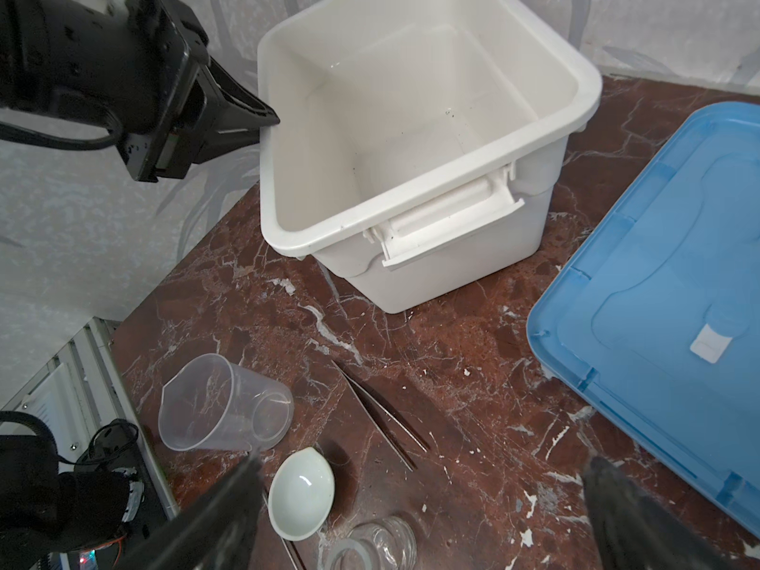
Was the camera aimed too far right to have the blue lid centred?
no

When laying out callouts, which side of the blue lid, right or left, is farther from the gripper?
right

